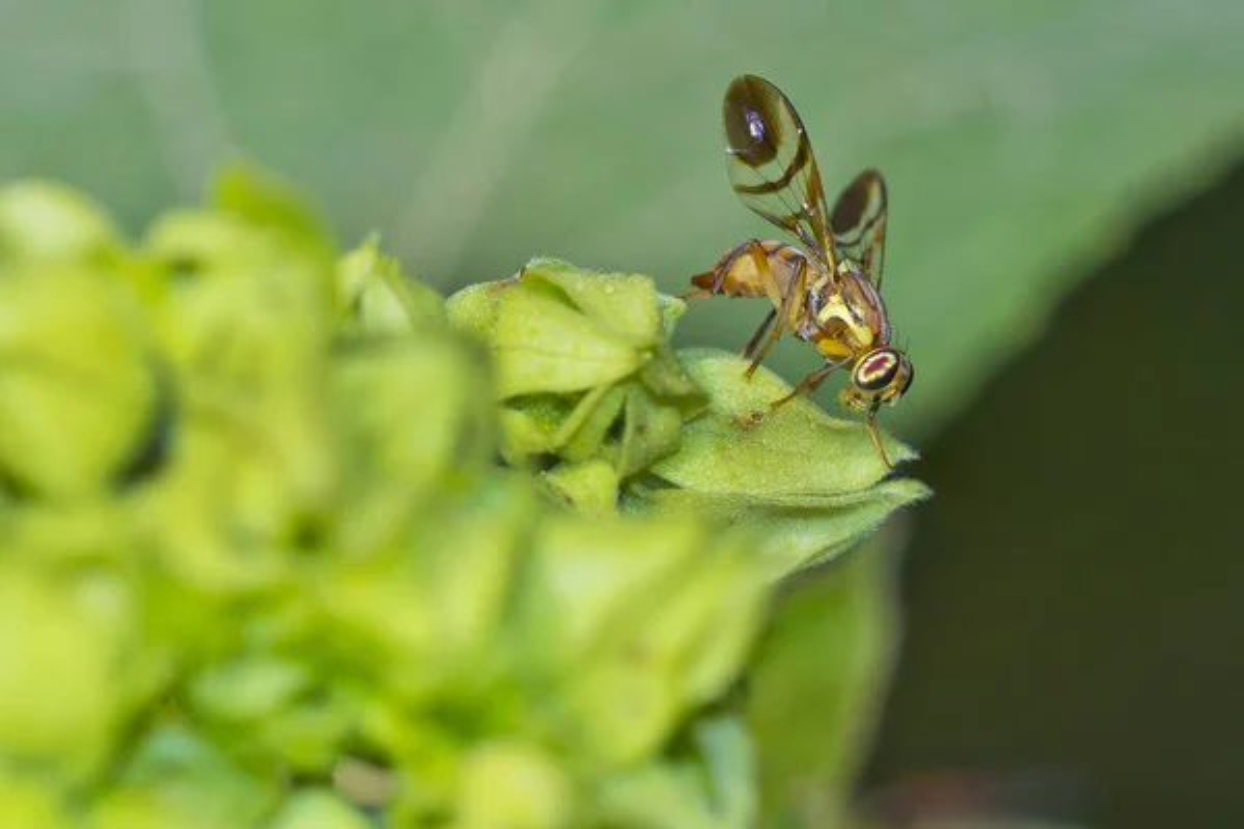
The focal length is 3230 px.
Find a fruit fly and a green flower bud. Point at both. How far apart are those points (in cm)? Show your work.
Fruit fly: pixel (811, 266), depth ≈ 7.9 cm
Green flower bud: pixel (581, 363), depth ≈ 6.5 cm
Difference across the image ≈ 0.6 cm
Depth difference = 7.9 - 6.5 = 1.4 cm
Total distance = √(difference across the image² + depth difference²) = √(0.6² + 1.4²) = 1.5 cm
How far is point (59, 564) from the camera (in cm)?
5.6
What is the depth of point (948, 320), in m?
0.099
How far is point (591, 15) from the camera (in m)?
0.098
